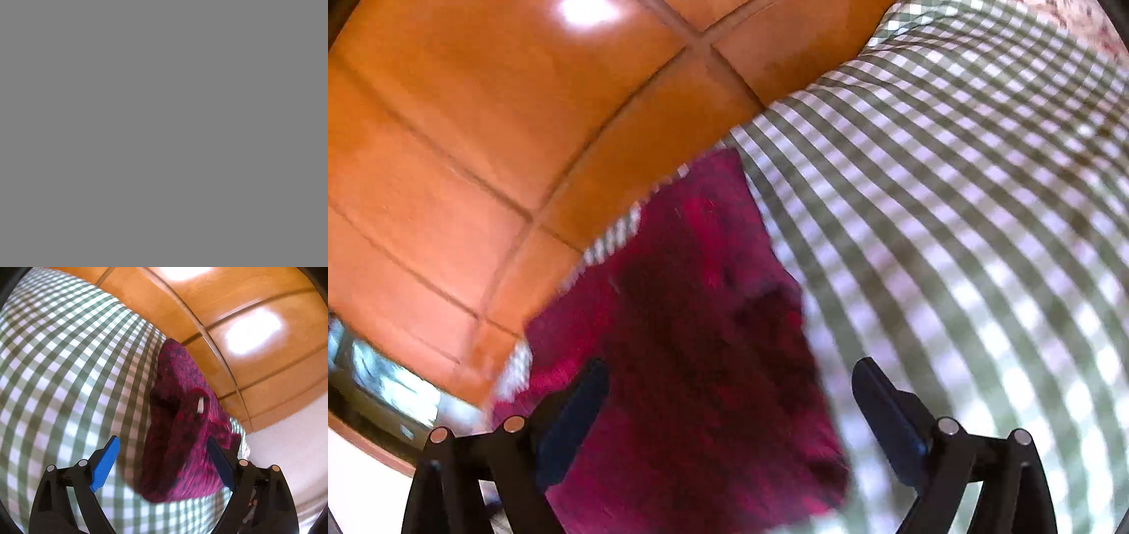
Question: What is the true 3D distance from the point at (220, 468) to the point at (116, 501) in millimeters? Digits only.
Answer: 126

Question: When you look at this photo, can you tell me which of the two, the point at (220, 468) or the point at (119, 364), is positioned farther away from the camera that took it?
Answer: point at (119, 364)

Question: What distance is the point at (116, 501) from the camera at in millimeters? Digits only.
Answer: 111

Question: What's the camera depth reading for the point at (62, 456) in millimeters? Digits only.
Answer: 91

Question: How far away does the point at (249, 491) sit from the point where this was shot in millimeters? Digits only.
Answer: 44

Question: Camera distance of the point at (62, 393) in millimeters? Digits only.
Answer: 117

